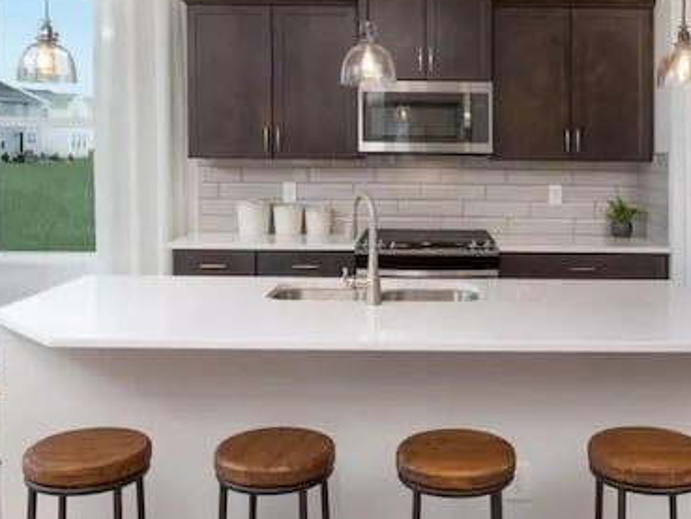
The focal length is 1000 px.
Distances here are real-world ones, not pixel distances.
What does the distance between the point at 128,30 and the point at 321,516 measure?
139 inches

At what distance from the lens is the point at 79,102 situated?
20.9 feet

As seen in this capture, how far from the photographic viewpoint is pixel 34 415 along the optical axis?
317 cm

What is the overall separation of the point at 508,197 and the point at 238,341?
3.48m

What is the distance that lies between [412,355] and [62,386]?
1.08 m

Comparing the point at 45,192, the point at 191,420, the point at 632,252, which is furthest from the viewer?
the point at 45,192

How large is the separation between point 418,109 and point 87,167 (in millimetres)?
2227

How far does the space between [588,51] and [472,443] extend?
133 inches

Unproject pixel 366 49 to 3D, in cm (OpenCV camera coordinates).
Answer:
(7, -70, 337)

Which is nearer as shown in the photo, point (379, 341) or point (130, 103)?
point (379, 341)

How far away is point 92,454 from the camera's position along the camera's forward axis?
2.65 meters

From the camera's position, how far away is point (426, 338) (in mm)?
2646

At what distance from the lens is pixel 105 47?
18.9ft

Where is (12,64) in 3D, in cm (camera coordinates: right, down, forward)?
(-203, -119, 635)

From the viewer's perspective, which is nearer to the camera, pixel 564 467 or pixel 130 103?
pixel 564 467

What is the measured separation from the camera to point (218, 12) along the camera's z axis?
554 cm

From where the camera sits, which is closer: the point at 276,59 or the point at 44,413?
the point at 44,413

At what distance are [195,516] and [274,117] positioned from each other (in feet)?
9.51

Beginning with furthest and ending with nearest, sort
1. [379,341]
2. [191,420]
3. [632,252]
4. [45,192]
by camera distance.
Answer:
[45,192] > [632,252] > [191,420] > [379,341]

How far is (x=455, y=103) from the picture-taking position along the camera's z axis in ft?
17.7

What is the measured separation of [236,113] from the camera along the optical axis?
5574mm

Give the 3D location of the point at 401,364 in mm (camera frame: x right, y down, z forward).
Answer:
(171, 319, 3041)

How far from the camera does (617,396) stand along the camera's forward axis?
2.99 meters
